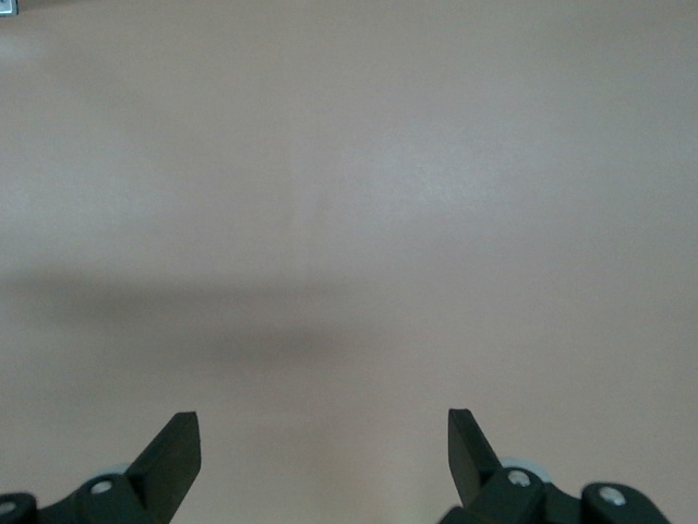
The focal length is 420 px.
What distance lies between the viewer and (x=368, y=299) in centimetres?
67.2

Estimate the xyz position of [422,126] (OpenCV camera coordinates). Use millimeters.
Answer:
(108, -210, 644)

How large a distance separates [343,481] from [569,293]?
0.48 meters

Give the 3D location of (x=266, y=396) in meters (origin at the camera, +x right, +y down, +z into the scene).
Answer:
(-0.140, 0.219, 0.694)

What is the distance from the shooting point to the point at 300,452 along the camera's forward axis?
701 mm

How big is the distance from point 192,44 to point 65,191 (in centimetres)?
31.0

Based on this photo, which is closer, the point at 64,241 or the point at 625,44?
the point at 625,44

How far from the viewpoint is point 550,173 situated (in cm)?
64.4

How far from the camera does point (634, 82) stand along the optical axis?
0.63m

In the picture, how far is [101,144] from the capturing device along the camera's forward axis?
66.5 centimetres

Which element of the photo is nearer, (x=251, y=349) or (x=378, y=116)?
(x=378, y=116)

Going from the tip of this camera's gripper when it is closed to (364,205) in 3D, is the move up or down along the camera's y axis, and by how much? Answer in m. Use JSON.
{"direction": "up", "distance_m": 0.150}

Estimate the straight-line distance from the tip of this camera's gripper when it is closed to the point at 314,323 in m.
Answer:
0.52

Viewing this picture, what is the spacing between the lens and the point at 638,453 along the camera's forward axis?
680 millimetres

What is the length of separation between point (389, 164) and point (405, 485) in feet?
1.72

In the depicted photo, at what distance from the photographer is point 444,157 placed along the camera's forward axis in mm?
648

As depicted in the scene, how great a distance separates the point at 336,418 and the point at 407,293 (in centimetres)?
23.8

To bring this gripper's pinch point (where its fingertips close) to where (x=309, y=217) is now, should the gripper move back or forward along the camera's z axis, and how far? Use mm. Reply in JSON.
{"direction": "forward", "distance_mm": 500}

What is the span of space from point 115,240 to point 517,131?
65.7 centimetres

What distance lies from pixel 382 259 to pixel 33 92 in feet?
2.00

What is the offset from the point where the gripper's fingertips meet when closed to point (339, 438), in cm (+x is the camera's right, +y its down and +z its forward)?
(-0.9, 22.9, 53.2)

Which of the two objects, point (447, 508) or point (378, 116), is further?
point (447, 508)

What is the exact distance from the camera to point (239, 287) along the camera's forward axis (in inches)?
26.69

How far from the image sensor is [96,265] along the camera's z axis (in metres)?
0.68

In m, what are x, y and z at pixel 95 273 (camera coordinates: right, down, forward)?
(-0.419, 0.016, 0.684)
